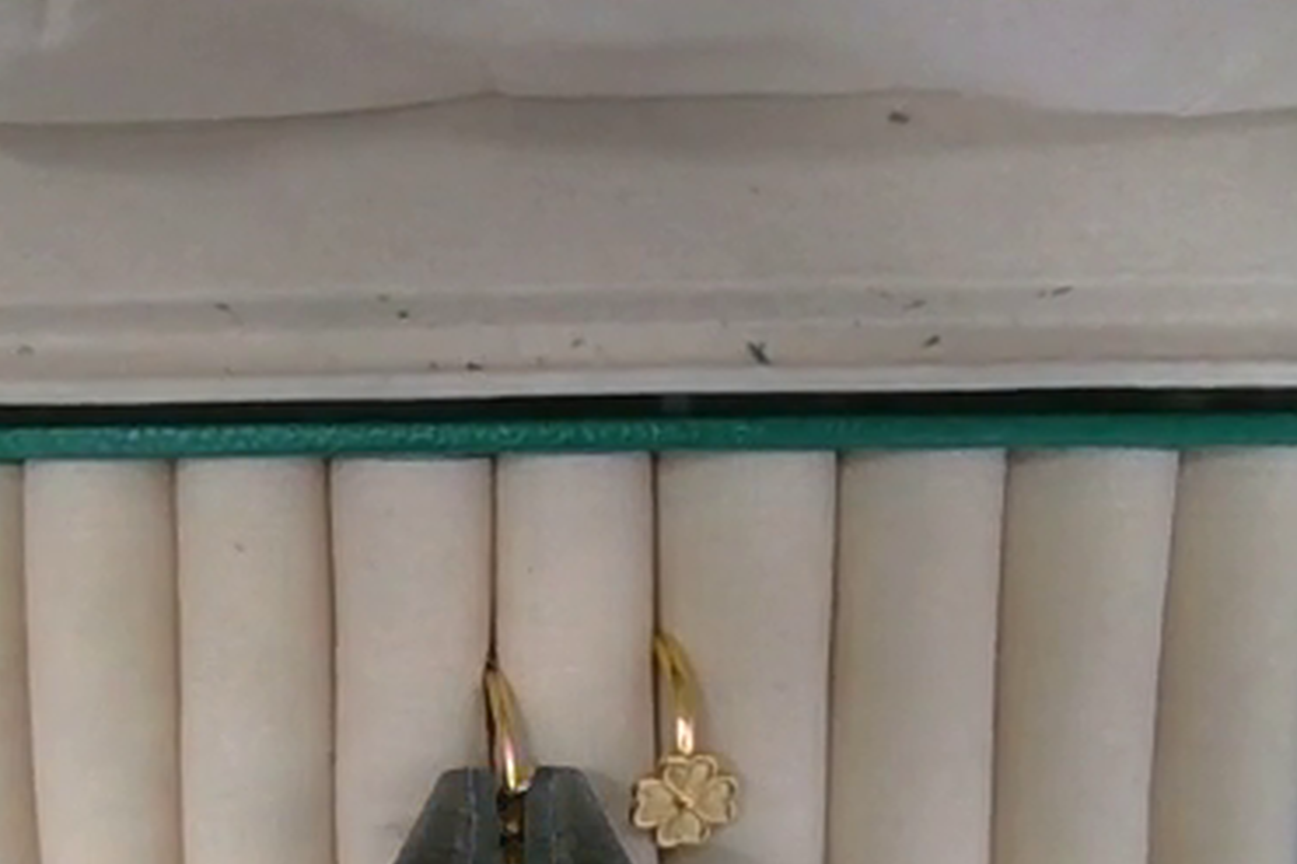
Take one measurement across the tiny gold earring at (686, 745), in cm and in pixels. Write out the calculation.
True size: about 1.8 cm
Endpoints: (686, 655), (686, 844)
Size in pixels = 844 - 655 = 189 px
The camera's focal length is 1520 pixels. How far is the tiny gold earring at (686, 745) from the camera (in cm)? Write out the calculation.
Distance = focal length * true size / size in pixels = 1520 * 1.8 / 189 = 14.5 cm
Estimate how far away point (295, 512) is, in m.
0.144
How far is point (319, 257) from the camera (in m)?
0.135
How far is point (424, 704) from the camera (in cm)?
14.6
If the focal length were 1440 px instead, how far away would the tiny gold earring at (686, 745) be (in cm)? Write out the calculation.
Distance = focal length * true size / size in pixels = 1440 * 1.8 / 189 = 13.7 cm
